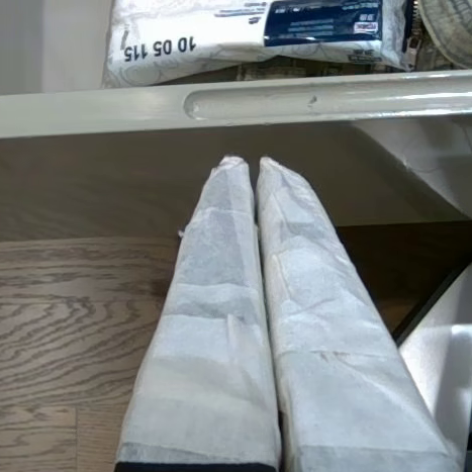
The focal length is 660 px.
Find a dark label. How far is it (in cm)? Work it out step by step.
Pixel: (324, 17)
Edges: (267, 18), (380, 11)
Apparent span = √((380 - 267)² + (18 - 11)²) = 113 px
Physical span ≈ 6.8 cm
Depth = focal length × physical span / apparent span = 660 × 6.8 / 113 = 39.7 cm
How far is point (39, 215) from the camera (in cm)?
40.4
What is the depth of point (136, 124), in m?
0.258
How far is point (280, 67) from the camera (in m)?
0.428
